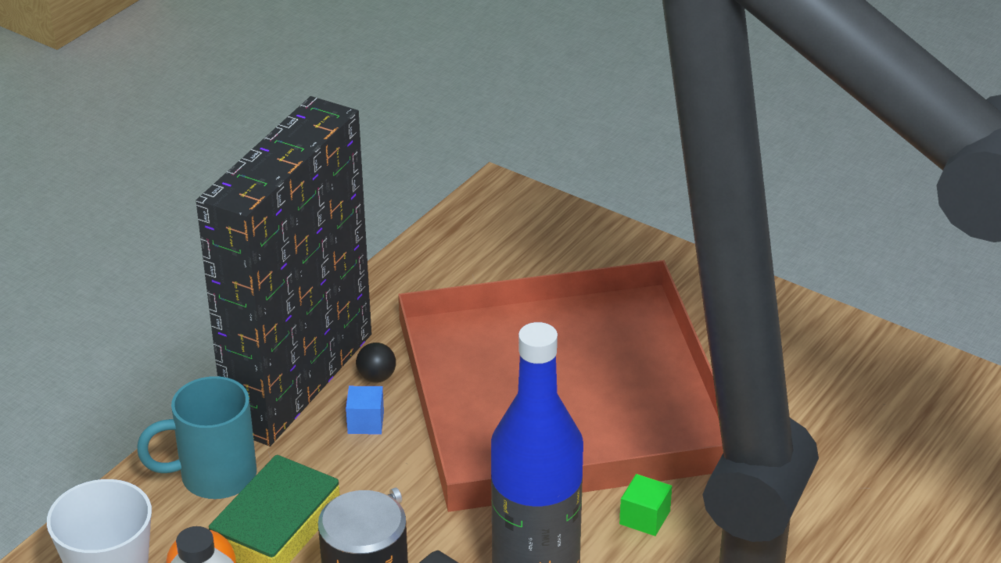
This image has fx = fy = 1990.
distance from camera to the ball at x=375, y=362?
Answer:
~1.95 metres.
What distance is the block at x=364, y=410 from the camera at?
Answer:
~1.89 metres.
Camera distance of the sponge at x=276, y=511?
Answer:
~1.78 metres.
